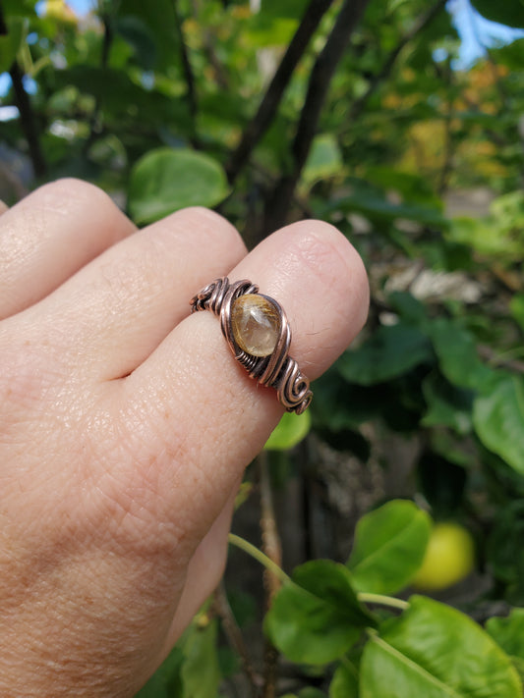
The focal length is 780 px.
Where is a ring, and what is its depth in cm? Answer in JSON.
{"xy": [257, 338], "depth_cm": 9.5}
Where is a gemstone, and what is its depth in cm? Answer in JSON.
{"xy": [255, 324], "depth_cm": 9.5}
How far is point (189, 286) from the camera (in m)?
0.108
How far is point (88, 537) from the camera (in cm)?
9.2
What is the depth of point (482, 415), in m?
0.140
